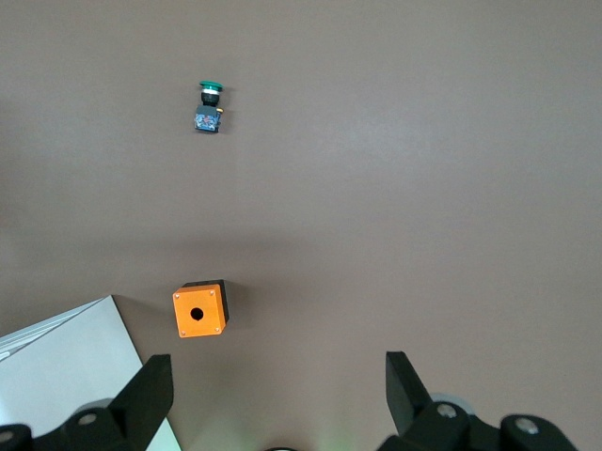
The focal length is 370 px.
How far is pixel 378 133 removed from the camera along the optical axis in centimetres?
61.5

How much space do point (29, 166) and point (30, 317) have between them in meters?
0.282

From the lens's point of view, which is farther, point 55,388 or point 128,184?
point 128,184

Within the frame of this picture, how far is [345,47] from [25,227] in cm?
65.2

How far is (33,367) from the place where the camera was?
0.458 m

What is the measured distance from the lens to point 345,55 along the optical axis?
59.8cm

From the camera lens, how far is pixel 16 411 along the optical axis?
0.419 metres

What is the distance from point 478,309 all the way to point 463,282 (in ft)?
0.194

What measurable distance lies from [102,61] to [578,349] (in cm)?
98.4

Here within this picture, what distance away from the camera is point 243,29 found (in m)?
0.598

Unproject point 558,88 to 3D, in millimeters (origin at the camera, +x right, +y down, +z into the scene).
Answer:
(420, -228, 594)

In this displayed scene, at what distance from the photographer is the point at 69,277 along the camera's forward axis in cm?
66.9

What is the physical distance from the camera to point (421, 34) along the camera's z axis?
0.589 metres

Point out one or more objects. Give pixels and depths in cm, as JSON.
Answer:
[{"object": "orange cube", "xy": [198, 311], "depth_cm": 61.8}, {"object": "green-capped button", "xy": [211, 105], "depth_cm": 61.1}]

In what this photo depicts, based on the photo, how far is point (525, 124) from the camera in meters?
0.604

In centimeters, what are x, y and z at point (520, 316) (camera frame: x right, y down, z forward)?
(39.2, 16.1, 65.2)

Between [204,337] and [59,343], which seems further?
[204,337]

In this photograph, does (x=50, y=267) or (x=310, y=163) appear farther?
(x=50, y=267)
